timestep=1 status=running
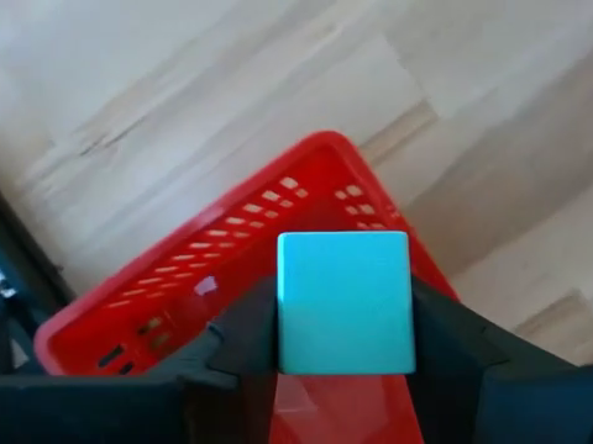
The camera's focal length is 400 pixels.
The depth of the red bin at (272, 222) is 16.7cm.
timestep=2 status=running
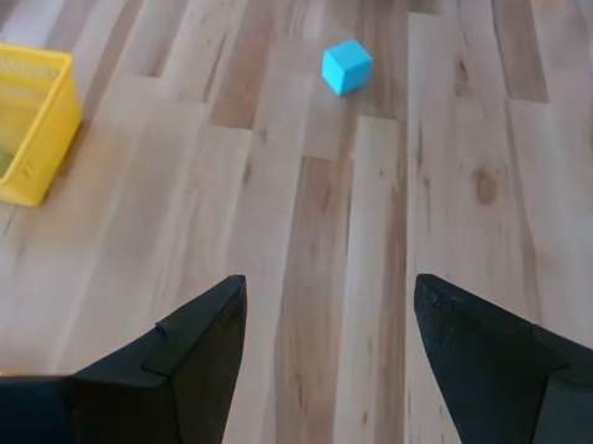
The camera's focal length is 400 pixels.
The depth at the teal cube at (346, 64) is 34.2cm.
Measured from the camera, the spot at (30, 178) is 28.0cm away.
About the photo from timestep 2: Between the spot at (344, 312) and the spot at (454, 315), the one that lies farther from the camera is the spot at (344, 312).
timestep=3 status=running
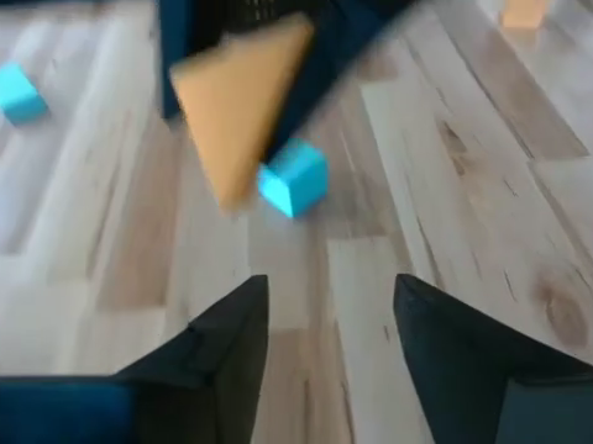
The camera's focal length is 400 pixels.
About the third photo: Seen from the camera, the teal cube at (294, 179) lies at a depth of 22.4cm.
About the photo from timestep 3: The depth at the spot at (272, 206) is 24.9cm.
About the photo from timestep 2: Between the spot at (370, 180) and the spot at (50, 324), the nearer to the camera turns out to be the spot at (50, 324).
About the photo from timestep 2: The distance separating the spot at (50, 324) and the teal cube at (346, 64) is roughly 30.1cm.
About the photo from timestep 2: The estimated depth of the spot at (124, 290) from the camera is 28.1cm.
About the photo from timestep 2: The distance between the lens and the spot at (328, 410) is 25.3cm.
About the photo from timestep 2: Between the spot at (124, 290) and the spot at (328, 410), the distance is 16.1cm.
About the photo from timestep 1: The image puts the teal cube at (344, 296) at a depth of 8.6cm.
